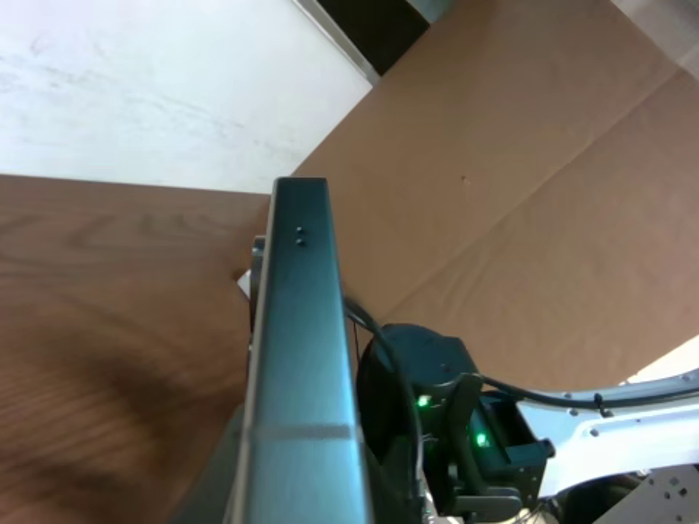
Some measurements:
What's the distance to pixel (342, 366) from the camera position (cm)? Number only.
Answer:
7.8
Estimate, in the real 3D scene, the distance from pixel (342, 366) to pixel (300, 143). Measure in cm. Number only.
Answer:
104.1
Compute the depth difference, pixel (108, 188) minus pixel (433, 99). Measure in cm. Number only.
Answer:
-38.2
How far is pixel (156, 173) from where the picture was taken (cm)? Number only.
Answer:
75.4
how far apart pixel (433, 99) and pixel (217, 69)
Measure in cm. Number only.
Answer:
54.0
